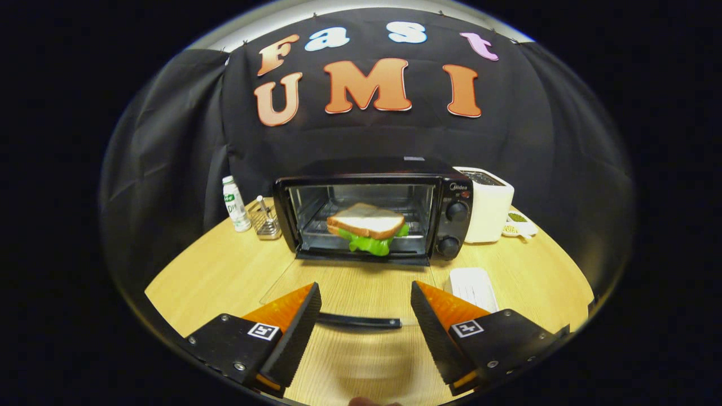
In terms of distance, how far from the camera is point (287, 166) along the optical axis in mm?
755

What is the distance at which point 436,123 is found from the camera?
60.0 cm

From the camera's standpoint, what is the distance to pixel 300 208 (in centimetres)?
33.1

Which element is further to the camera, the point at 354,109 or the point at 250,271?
the point at 354,109

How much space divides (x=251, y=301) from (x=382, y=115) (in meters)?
0.755

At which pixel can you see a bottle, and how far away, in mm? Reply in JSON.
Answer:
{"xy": [234, 203], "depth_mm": 413}

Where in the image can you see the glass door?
(338, 282)

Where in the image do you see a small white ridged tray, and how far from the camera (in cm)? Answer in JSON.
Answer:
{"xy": [474, 287], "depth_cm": 21.6}

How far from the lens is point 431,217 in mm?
280

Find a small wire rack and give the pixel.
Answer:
[265, 220]

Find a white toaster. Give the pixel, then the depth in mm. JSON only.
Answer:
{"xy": [489, 206], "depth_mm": 314}

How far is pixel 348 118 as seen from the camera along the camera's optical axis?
0.631m

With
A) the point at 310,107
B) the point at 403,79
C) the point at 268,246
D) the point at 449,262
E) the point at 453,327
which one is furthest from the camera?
the point at 310,107

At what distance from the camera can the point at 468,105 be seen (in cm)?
53.8

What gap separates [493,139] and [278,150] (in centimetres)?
93.6

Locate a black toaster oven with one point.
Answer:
(361,167)

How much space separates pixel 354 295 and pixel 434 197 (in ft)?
0.709

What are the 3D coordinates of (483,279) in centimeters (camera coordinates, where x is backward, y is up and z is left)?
(-22.2, -12.2, -18.0)

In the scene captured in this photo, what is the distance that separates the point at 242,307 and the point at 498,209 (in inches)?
21.56

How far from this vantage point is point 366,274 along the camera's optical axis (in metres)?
0.308

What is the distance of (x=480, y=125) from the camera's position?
57.0cm

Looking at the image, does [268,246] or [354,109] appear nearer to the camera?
[268,246]

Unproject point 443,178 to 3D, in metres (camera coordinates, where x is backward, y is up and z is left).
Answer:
(-0.247, 0.053, -0.112)
